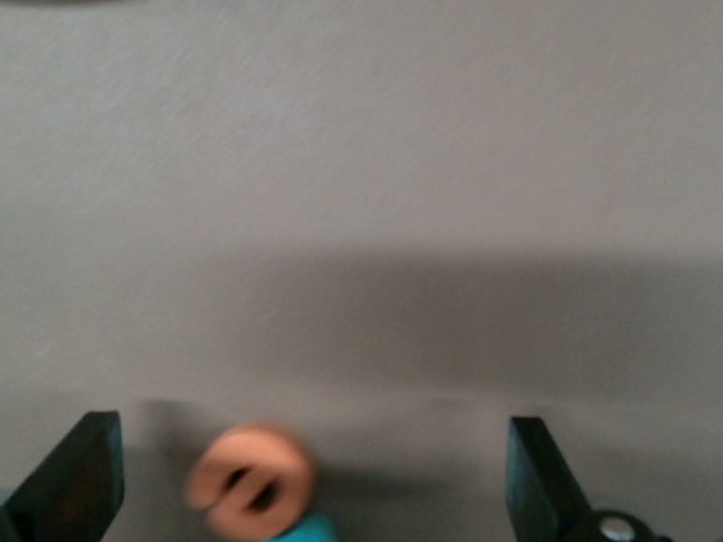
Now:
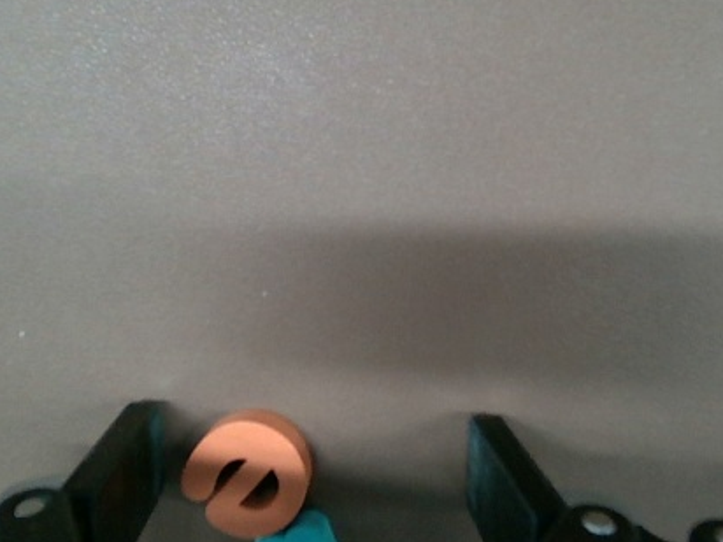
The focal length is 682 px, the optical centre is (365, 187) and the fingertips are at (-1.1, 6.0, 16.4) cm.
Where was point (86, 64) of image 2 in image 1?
[107, 106]
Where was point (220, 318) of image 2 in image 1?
[226, 337]
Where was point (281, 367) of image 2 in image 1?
[284, 382]
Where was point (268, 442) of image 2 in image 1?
[272, 452]
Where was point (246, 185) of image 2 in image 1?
[251, 215]
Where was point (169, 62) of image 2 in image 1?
[183, 104]
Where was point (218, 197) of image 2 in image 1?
[226, 226]
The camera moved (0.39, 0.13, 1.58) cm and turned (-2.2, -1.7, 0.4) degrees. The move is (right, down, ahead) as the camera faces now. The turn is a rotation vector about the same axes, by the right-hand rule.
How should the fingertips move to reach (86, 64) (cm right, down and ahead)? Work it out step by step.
Match in image 1: (107, 106)
Lens distortion: small
Without the rotation = (107, 106) rotated by (2.2, 1.7, -0.4) degrees = (128, 82)
Parallax in x = 128 − 86 = 42 px
Pixels from centre = 128 − 365 = -237 px
Depth = (focal length × move right − pixels from centre × move ahead) ÷ parallax = (682 × 0.39 − (-237) × 1.58) ÷ 42 = (265.98 − (-374.46)) ÷ 42 = 640.44 ÷ 42 = 15.2 cm
Right of the camera = (x − centre x) × depth ÷ focal length = (86 − 365) × 15.2 ÷ 682 = -6.2 cm
Down from the camera = (y − centre y) × depth ÷ focal length = (64 − 187) × 15.2 ÷ 682 = -2.7 cm
Offset = (right, down, depth) − fingertips = (-6.2, -2.7, 15.2) − (-1.1, 6.0, 16.4) = (-5.1, -8.7, -1.2) cm
Between the fingers? no
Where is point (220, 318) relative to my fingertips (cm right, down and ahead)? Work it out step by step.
Match in image 1: (226, 337)
Lens distortion: small
Without the rotation = (226, 337) rotated by (2.2, 1.7, -0.4) degrees = (249, 310)
Parallax in x = 249 − 220 = 29 px
Pixels from centre = 249 − 365 = -116 px
Depth = (focal length × move right − pixels from centre × move ahead) ÷ parallax = (682 × 0.39 − (-116) × 1.58) ÷ 29 = (265.98 − (-183.28)) ÷ 29 = 449.26 ÷ 29 = 15.5 cm
Right of the camera = (x − centre x) × depth ÷ focal length = (220 − 365) × 15.5 ÷ 682 = -3.3 cm
Down from the camera = (y − centre y) × depth ÷ focal length = (318 − 187) × 15.5 ÷ 682 = 3.0 cm
Offset = (right, down, depth) − fingertips = (-3.3, 3.0, 15.5) − (-1.1, 6.0, 16.4) = (-2.2, -3.0, -0.9) cm
Between the fingers? no
